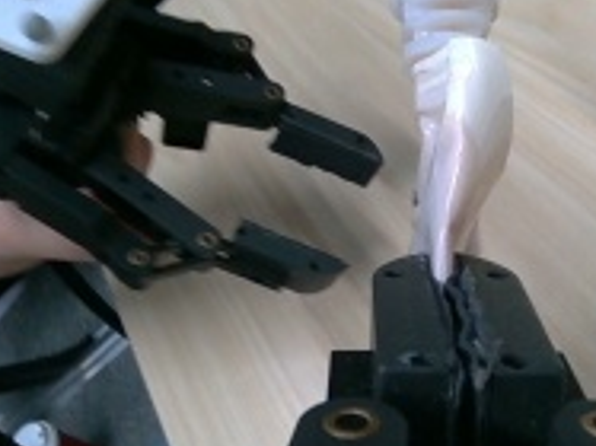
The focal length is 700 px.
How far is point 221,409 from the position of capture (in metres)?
0.289

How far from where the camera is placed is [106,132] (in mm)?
241

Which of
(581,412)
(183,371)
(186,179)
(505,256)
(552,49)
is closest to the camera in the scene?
(581,412)

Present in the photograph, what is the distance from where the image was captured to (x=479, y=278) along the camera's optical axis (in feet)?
0.315

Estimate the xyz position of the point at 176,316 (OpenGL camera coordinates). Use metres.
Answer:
(-0.056, -0.045, -0.332)

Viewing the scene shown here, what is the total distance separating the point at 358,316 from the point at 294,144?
0.071 m

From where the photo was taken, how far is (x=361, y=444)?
0.065 meters

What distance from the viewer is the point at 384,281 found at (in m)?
0.099

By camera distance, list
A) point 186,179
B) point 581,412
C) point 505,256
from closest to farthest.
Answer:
1. point 581,412
2. point 505,256
3. point 186,179

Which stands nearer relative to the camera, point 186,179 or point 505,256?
point 505,256

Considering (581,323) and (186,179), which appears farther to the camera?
(186,179)

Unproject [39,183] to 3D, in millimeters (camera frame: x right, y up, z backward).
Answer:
(-79, 12, -225)

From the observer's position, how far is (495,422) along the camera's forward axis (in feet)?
0.239

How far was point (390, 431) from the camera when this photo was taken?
2.65 inches

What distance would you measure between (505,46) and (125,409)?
1.176 metres

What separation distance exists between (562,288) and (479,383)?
0.552ft

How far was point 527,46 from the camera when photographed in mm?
289

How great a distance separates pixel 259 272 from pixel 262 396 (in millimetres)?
68

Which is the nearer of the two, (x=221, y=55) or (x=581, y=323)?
(x=581, y=323)

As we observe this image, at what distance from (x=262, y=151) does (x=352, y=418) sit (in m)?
0.291

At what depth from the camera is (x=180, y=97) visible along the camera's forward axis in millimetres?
252

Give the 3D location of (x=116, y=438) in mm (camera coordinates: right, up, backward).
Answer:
(-330, -397, -1293)

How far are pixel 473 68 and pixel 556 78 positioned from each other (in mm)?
187
